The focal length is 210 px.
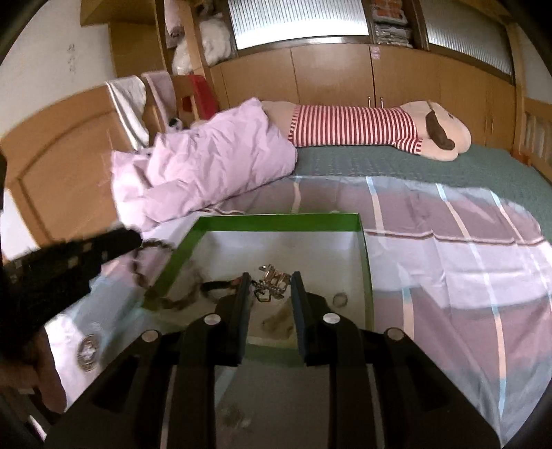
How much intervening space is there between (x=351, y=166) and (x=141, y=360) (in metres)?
0.66

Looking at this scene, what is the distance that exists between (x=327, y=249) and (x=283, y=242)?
0.241 ft

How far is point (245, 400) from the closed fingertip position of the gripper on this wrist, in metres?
0.17

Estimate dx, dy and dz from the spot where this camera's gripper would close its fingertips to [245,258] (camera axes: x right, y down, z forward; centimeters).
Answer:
(-4.9, 2.2, 23.5)

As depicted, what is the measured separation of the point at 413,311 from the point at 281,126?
0.76m

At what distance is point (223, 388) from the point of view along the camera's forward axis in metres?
0.19

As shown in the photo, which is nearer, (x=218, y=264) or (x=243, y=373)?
(x=243, y=373)

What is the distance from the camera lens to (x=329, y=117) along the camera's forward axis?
2.477ft

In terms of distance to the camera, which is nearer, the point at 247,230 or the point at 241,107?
the point at 247,230

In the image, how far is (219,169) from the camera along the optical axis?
0.51 m

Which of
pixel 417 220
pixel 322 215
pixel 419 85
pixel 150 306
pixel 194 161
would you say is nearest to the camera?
pixel 150 306

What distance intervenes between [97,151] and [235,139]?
43.7cm

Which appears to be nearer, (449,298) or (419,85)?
(449,298)

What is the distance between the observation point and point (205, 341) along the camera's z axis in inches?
2.63

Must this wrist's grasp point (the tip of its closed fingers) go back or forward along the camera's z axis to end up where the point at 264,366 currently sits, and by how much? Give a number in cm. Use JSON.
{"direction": "forward", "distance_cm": 8.3}

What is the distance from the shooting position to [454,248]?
0.28 meters

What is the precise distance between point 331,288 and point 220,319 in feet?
0.77

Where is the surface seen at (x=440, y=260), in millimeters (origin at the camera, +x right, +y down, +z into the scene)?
(279, 60, 270)

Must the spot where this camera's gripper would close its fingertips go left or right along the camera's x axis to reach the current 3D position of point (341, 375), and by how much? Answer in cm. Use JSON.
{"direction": "right", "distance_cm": 2.0}

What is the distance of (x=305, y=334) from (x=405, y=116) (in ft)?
2.96

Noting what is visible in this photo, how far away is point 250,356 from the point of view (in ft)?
0.69

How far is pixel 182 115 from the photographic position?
0.81 m

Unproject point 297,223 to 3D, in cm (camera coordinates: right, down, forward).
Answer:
(3.9, -0.2, 33.2)

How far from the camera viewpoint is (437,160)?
1.860ft

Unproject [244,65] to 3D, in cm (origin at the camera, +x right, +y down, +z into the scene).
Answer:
(-14.4, -81.6, 85.6)

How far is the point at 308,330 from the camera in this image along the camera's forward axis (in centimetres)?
7.7

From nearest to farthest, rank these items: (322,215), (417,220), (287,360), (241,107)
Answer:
(287,360)
(322,215)
(417,220)
(241,107)
